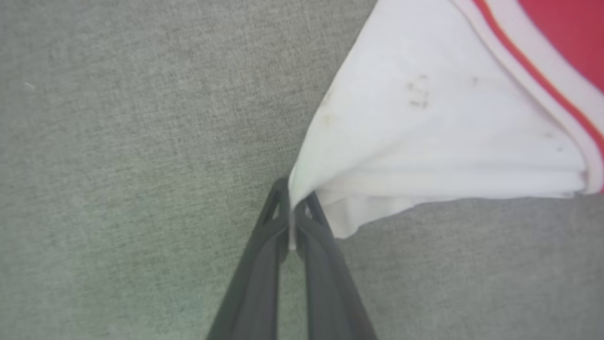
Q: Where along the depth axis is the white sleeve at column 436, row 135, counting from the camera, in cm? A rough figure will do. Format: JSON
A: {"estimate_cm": 9}
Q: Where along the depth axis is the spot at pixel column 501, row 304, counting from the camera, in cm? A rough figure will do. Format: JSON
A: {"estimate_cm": 11}
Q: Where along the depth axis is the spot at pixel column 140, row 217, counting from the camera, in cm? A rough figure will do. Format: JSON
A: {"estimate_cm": 10}
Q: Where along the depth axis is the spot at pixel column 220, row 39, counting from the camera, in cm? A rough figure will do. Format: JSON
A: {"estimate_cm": 10}
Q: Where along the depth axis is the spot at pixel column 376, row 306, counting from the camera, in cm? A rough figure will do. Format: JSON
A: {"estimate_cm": 11}
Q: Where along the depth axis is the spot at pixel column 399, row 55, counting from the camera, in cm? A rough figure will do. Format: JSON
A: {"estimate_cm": 9}
